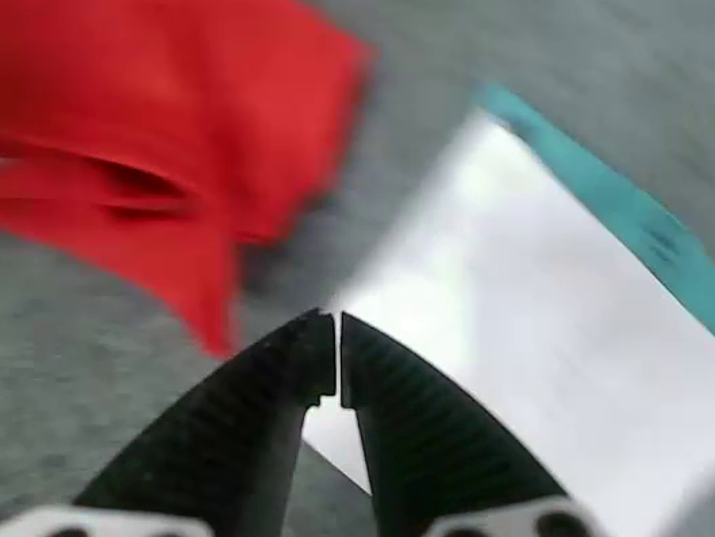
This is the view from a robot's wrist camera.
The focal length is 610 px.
**depth of the spot at pixel [327, 459]
(Unit: cm)**
About 28.7 cm

**Let me know whether the white shirt @ [556, 338] is farther from the camera than 40 cm.**
No

**Depth of the spot at pixel [692, 108] from the viewer in cm?**
About 27.4 cm

**Camera distance of the spot at pixel [239, 407] in cm?**
About 10.4 cm

**In this picture, how far from the camera is the spot at pixel [243, 175] in cm?**
About 23.3 cm

**The spot at pixel [692, 108] from the spot at pixel [425, 295], distance in cm?**
About 15.6 cm

**How long would a straight line from the spot at pixel [234, 225] to the white shirt @ [556, 338] be in cm?**
About 13.6 cm

**How far away does the spot at pixel [234, 225] sit from the point where this was shot in cm?**
About 23.5 cm

